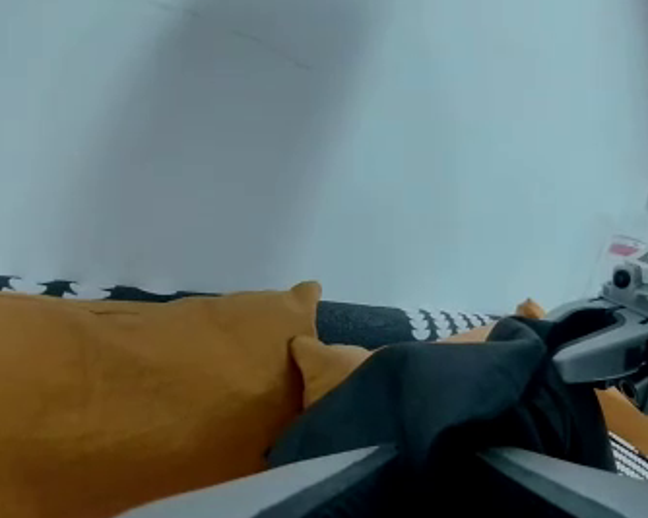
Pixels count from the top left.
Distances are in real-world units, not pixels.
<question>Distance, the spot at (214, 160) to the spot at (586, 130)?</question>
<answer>Around 108.6 centimetres.</answer>
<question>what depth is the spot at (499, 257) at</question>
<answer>Its depth is about 64.6 centimetres.</answer>
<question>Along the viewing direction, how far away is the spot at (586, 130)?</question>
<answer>The depth is 70.4 centimetres.</answer>
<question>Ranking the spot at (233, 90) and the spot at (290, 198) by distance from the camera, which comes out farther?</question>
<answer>The spot at (290, 198) is deeper.</answer>
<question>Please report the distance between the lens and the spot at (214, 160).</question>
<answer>Maybe 34.1 centimetres.</answer>
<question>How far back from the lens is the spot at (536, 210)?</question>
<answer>That's 66.9 centimetres.</answer>
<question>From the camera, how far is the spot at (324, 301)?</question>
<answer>Approximately 44.6 centimetres.</answer>
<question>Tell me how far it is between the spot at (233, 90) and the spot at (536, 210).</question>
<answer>Straight line: 75.7 centimetres.</answer>
